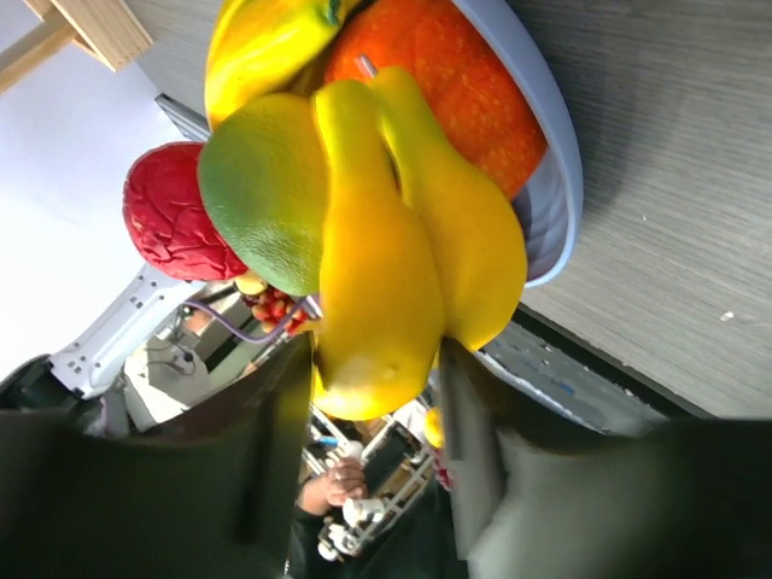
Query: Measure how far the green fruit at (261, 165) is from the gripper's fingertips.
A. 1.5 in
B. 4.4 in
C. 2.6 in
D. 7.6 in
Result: C
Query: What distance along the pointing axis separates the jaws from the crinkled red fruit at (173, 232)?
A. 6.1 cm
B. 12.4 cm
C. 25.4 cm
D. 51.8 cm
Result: A
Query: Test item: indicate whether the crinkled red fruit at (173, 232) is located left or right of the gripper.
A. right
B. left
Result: B
